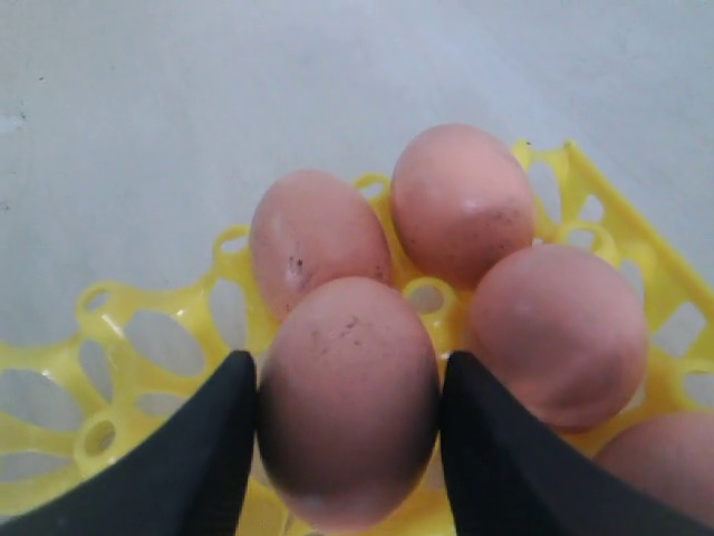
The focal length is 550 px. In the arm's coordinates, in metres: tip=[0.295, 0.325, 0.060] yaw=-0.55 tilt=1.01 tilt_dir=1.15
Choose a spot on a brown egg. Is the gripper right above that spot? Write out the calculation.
Brown egg: at (347, 402)
Going straight down, the gripper lands at: (353, 391)
Gap right in the picture ≈ 0.003 m
Gap up in the picture ≈ -0.011 m
Picture right, in the arm's axes = (cos(yaw), sin(yaw)) = (cos(-0.55), sin(-0.55)) = (0.853, -0.523)
Picture up, in the arm's axes = (-sin(yaw), cos(yaw)) = (0.523, 0.853)
Move = gap right · picture right + gap up · picture up = 0.003 · (0.853, -0.523) + (-0.011) · (0.523, 0.853) = (-0.003, -0.011) m
Goal = tip + move = (0.295, 0.325) + (-0.003, -0.011) = (0.292, 0.314) m
Distance to move = √((-0.003)² + (-0.011)²) = 0.011 m
Lined up (within 0.02 m)? 0.011 < 0.02, so yes
